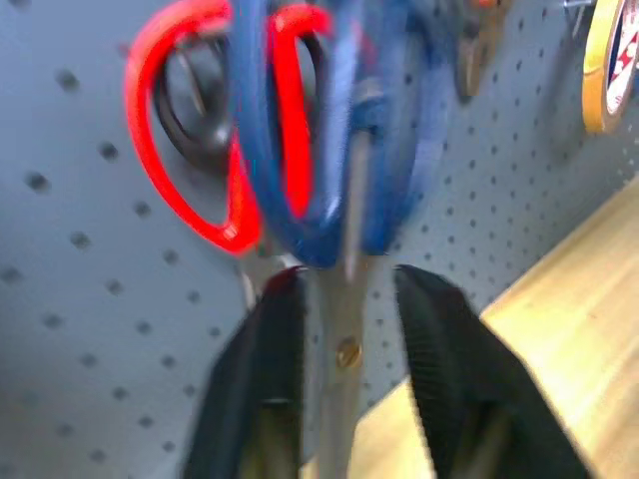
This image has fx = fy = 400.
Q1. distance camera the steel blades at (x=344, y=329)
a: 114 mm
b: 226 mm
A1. a

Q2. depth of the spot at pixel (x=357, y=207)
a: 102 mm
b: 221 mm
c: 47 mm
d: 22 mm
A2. a

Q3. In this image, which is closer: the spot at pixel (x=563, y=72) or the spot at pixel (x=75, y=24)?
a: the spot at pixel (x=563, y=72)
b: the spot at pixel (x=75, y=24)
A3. b

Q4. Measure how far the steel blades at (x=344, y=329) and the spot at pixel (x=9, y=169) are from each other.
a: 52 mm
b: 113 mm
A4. b

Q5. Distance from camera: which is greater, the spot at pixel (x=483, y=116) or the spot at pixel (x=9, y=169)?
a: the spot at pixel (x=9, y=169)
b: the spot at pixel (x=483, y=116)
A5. b

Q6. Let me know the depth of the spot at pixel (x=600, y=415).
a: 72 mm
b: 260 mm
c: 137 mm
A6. b

